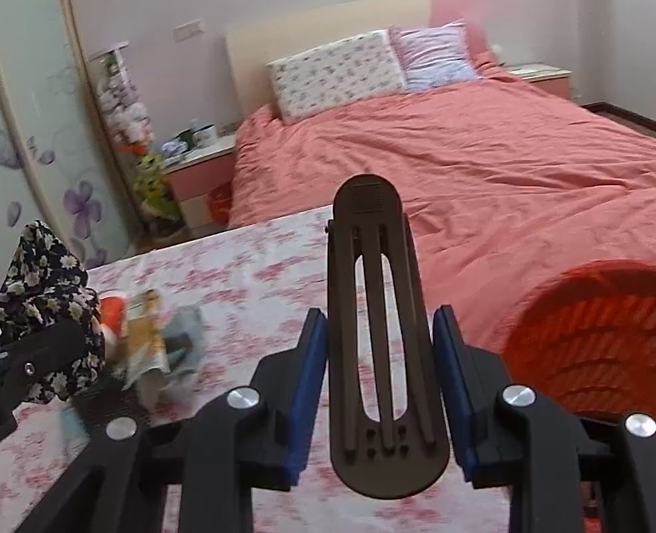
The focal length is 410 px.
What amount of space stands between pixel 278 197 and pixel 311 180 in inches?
4.97

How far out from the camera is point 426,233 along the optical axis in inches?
35.92

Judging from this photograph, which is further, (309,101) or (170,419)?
(309,101)

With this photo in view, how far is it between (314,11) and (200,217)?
1280 millimetres

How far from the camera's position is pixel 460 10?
1.986m

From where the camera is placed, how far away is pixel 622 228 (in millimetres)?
711

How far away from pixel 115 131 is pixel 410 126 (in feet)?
5.346

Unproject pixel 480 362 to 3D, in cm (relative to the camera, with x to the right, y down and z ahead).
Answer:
(3.6, 2.4, 9.3)

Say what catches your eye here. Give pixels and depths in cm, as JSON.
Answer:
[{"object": "orange basket", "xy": [652, 374], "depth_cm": 33.6}]

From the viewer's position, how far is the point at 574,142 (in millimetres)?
1127

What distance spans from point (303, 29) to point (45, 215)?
5.291ft

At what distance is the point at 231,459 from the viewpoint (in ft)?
0.226

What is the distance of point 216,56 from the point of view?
205.4 cm

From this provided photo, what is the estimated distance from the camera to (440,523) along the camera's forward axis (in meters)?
0.199

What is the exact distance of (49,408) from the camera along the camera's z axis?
33.8cm

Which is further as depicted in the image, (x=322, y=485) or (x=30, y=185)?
(x=30, y=185)

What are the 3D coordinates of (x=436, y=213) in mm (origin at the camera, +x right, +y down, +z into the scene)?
(264, -127, 970)

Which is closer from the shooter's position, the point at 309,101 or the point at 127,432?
the point at 127,432
